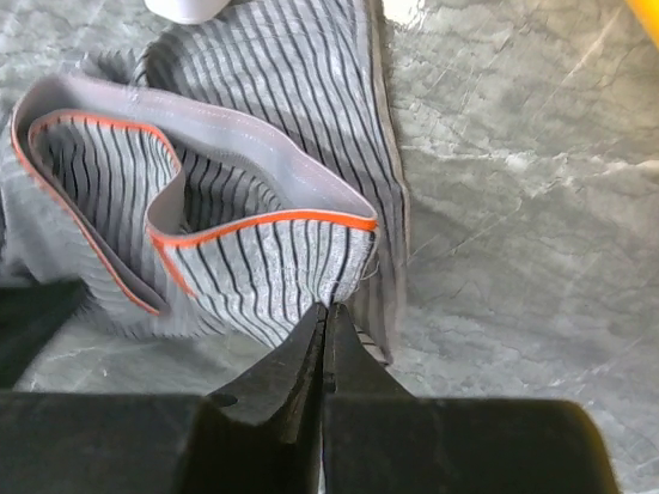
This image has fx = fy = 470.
Point (530,349) lies at roughly 20 centimetres from the camera.
Relative to the camera, point (580,464) sits at a depth of 3 centimetres.
Of point (453,482) and point (61,380), the one sitting further away is point (61,380).
In camera coordinates, point (14,183) has a depth of 22 centimetres.
The camera sees point (226,467) at a depth of 4 centimetres.
